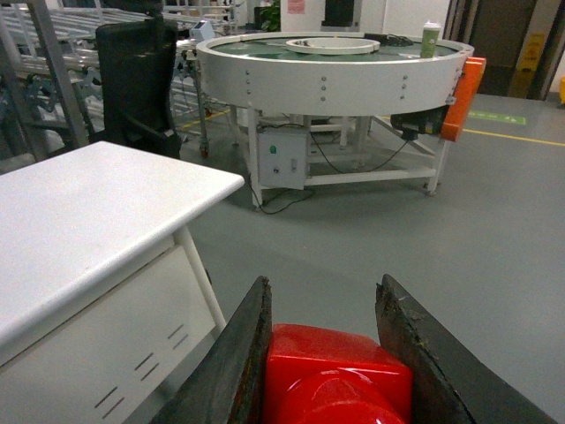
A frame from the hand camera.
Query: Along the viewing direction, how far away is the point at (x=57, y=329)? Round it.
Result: 61 cm
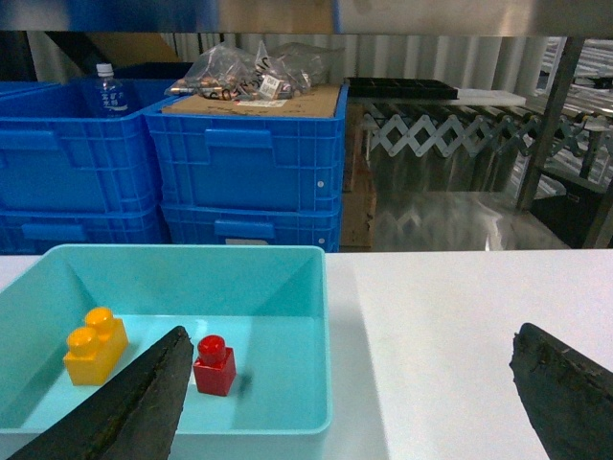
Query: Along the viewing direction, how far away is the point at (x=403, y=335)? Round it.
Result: 47 cm
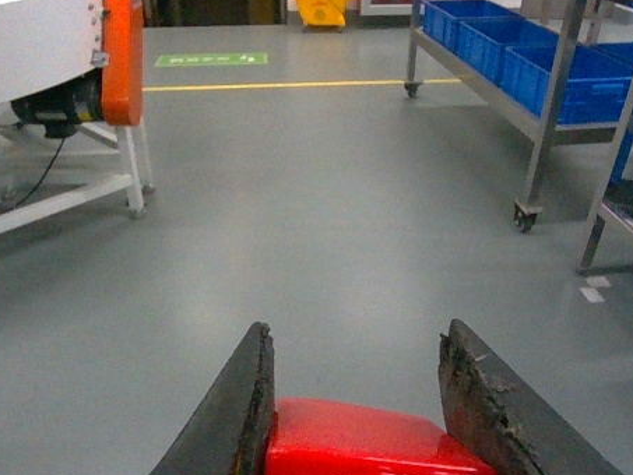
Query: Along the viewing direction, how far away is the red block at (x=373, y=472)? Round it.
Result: 7 cm
